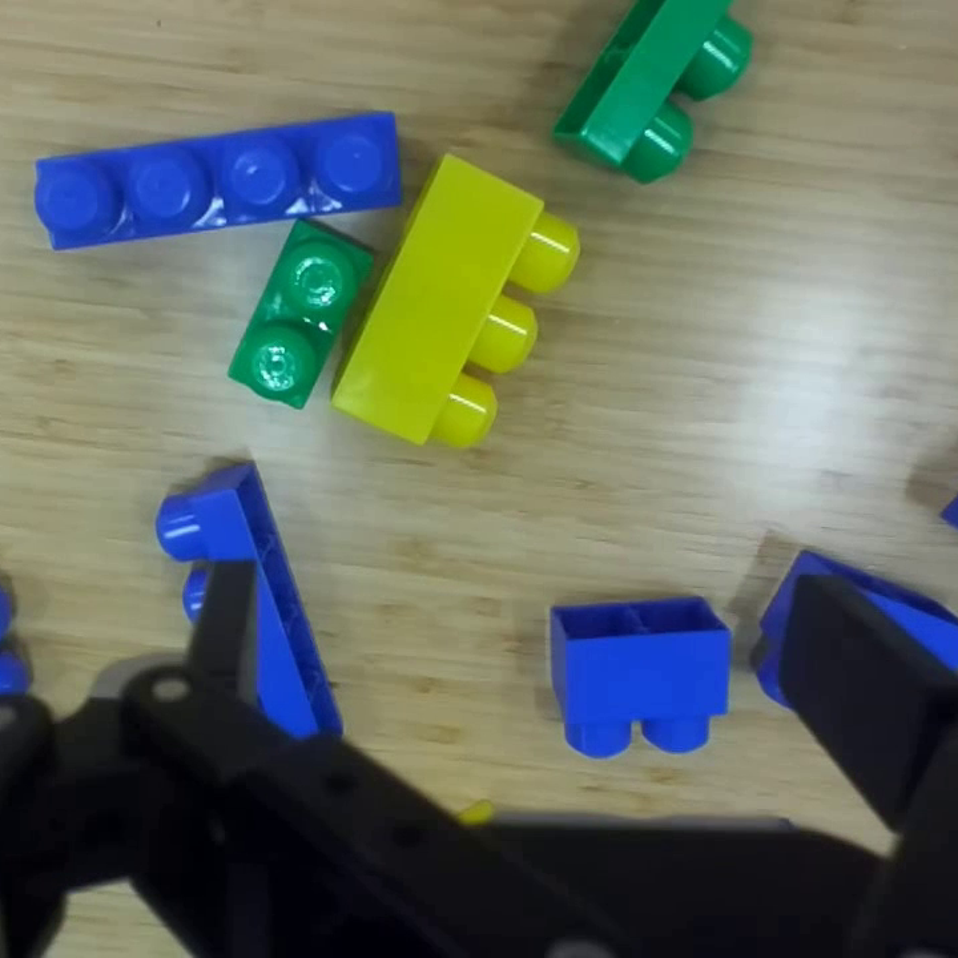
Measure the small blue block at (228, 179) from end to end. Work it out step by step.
Physical size ≈ 12.2 cm
Endpoints: (36, 206), (397, 157)
Apparent size = √((397 - 36)² + (206 - 157)²) = 364 px
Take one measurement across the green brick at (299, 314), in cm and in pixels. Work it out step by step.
Physical size ≈ 3.1 cm
Endpoints: (262, 296), (337, 333)
Apparent size = √((337 - 262)² + (333 - 296)²) = 84 px
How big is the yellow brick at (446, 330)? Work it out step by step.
Physical size ≈ 9.4 cm
Endpoints: (395, 433), (517, 189)
Apparent size = √((517 - 395)² + (433 - 189)²) = 273 px
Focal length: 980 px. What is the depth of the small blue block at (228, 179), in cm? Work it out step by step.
Distance from the camera = focal length × physical size / apparent size = 980 × 12.2 / 364 = 32.8 cm
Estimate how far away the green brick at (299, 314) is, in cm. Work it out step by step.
Distance from the camera = focal length × physical size / apparent size = 980 × 3.1 / 84 = 36.2 cm
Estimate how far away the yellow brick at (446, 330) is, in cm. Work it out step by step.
Distance from the camera = focal length × physical size / apparent size = 980 × 9.4 / 273 = 33.7 cm
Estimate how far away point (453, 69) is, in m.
0.348
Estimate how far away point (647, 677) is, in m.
0.385
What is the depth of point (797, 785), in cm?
43.9
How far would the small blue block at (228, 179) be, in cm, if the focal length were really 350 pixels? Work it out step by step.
Distance from the camera = focal length × physical size / apparent size = 350 × 12.2 / 364 = 11.7 cm
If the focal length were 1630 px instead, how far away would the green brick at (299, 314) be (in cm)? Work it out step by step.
Distance from the camera = focal length × physical size / apparent size = 1630 × 3.1 / 84 = 60.2 cm
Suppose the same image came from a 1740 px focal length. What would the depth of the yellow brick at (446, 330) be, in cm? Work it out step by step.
Distance from the camera = focal length × physical size / apparent size = 1740 × 9.4 / 273 = 59.9 cm
